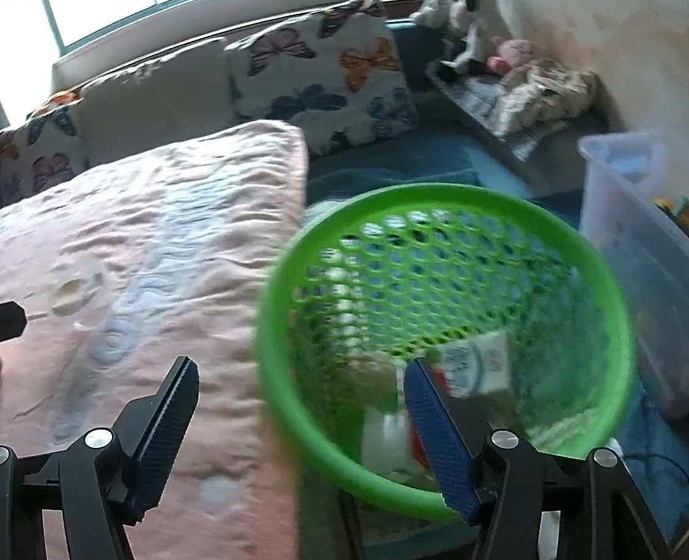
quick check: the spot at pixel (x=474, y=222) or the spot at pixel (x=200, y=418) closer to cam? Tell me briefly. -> Going with the spot at pixel (x=200, y=418).
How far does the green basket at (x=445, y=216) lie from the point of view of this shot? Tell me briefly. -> Roughly 33.5 centimeters from the viewpoint.
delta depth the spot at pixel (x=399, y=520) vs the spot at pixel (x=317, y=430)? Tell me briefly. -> Around 16.6 centimeters deeper.
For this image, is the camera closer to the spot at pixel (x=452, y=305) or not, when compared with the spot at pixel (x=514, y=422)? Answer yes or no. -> No
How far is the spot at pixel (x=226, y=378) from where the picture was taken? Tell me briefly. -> 22.3 centimeters.
